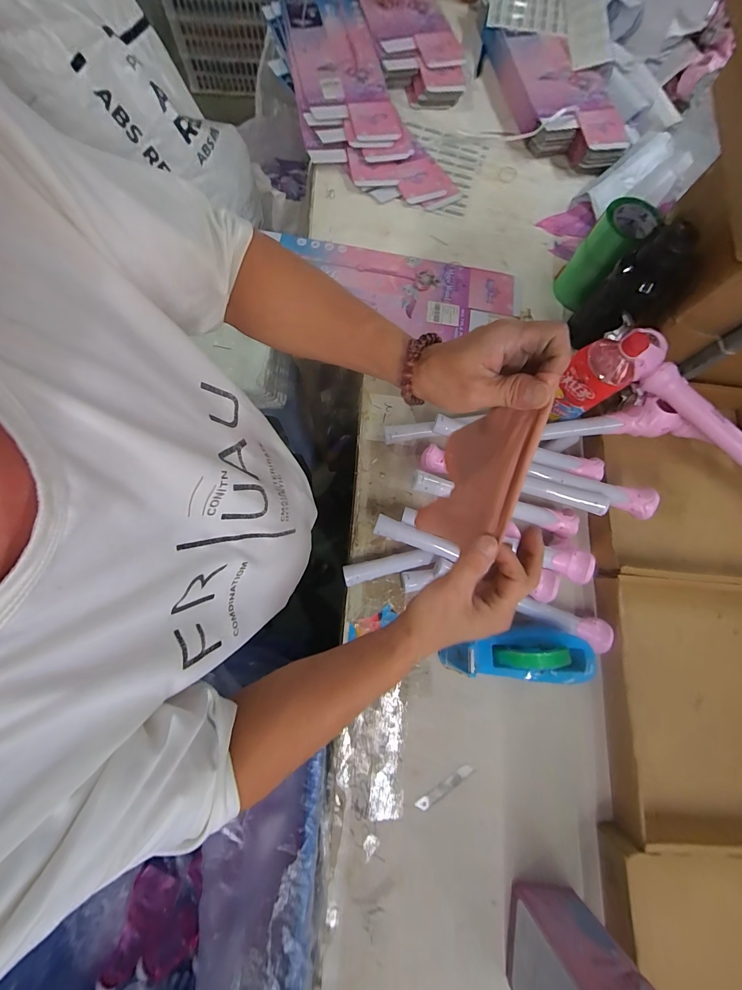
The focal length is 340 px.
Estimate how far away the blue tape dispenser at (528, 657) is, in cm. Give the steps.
Edge pixels: (440, 653), (597, 667)
Actual size ≈ 23.9 cm
Size in the image = sqrt((597 - 440)^2 + (667 - 653)^2) = 158 px
Depth = focal length * actual size / size in the image = 340 * 23.9 / 158 = 51.4 cm
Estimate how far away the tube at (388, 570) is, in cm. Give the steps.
Edge pixels: (343, 577), (433, 555)
Actual size ≈ 15.6 cm
Size in the image = sqrt((433 - 343)^2 + (577 - 555)^2) = 93 px
Depth = focal length * actual size / size in the image = 340 * 15.6 / 93 = 57.0 cm
